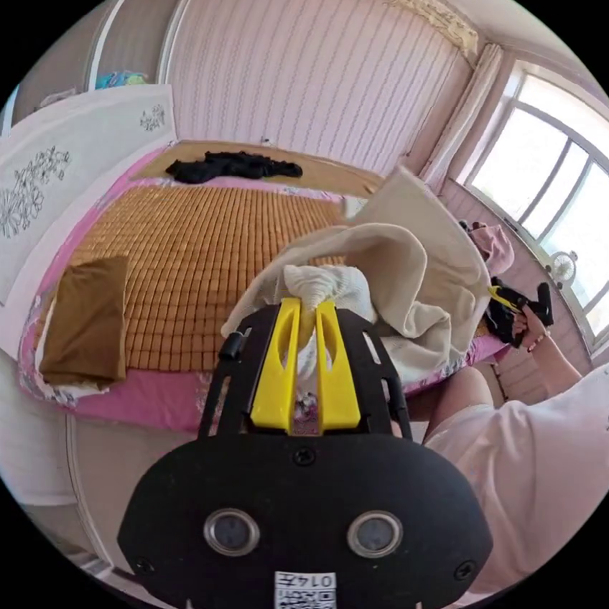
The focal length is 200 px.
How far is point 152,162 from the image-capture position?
95.4 cm

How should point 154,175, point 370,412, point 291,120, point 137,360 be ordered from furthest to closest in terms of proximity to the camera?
point 291,120 > point 154,175 > point 137,360 > point 370,412

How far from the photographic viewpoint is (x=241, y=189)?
36.40 inches

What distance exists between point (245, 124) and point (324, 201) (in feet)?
4.381

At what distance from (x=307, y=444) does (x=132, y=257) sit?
753 millimetres

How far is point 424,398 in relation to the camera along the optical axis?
0.660 metres

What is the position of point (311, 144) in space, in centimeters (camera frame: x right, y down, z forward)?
(5.8, -165.3, 170.2)

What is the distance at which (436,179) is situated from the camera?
1839 millimetres

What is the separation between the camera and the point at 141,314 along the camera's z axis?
1.395ft

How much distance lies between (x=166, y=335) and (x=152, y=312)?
3.19 inches

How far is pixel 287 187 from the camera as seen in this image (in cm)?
107.3

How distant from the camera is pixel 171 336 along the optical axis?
1.391 ft

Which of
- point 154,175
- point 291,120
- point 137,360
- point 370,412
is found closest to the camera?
point 370,412

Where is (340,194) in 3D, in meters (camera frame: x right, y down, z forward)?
(0.235, -0.737, 1.220)

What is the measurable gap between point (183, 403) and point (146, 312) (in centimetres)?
25.3

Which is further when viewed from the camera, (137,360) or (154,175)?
(154,175)

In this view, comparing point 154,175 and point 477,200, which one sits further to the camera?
point 477,200

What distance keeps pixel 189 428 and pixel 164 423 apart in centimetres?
6.0

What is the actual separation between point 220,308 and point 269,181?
934mm

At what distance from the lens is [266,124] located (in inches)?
56.93

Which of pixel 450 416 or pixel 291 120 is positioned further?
pixel 291 120

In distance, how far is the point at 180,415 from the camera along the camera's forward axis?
0.349 m

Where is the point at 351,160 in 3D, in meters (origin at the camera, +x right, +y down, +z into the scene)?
(0.525, -1.632, 1.905)
